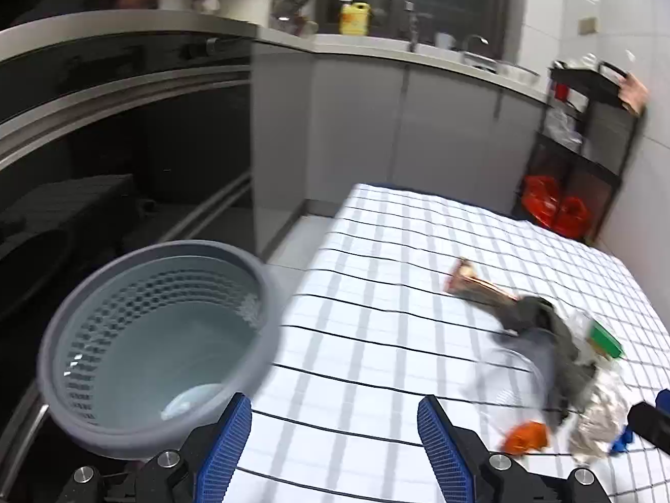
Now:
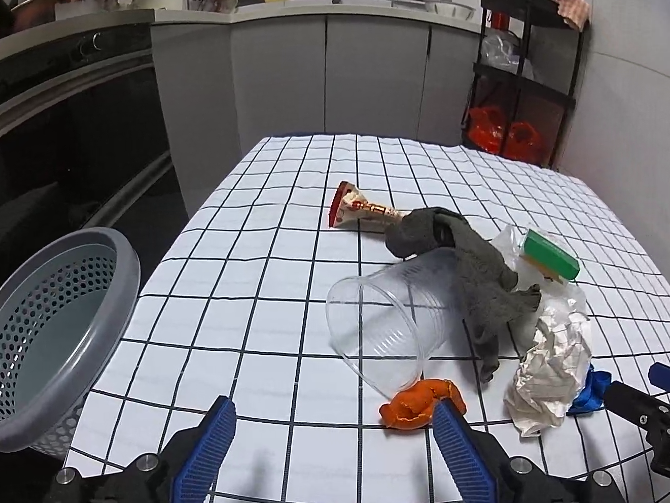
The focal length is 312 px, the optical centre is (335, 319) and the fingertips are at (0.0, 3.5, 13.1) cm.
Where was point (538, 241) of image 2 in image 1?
[600, 330]
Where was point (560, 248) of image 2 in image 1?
[607, 331]
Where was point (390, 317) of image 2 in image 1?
[501, 375]
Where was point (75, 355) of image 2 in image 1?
[231, 376]
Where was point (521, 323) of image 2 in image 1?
[583, 387]
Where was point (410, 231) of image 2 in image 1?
[521, 314]
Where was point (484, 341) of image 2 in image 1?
[567, 399]
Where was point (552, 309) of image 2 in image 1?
[602, 378]
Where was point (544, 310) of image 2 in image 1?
[597, 379]
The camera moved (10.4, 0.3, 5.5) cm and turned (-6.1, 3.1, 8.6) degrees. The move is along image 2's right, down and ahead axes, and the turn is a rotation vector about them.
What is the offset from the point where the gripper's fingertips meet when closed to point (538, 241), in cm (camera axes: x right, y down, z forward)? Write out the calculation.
Match in image 1: (600, 330)
Lens distortion: too large to triangulate
Estimated depth ≈ 19.0 cm
Right of the camera ≈ 15.1 cm
Down from the camera ≈ -5.8 cm
Offset = (right, down, depth) − fingertips = (15.1, -5.8, 19.0) − (0.0, 3.5, 13.1) = (15.1, -9.3, 5.9) cm
Between the fingers? no
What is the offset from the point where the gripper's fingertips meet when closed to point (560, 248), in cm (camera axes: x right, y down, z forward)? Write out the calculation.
Match in image 1: (607, 331)
Lens distortion: too large to triangulate
Estimated depth ≈ 19.5 cm
Right of the camera ≈ 17.8 cm
Down from the camera ≈ -5.6 cm
Offset = (right, down, depth) − fingertips = (17.8, -5.6, 19.5) − (0.0, 3.5, 13.1) = (17.8, -9.1, 6.4) cm
Between the fingers? no
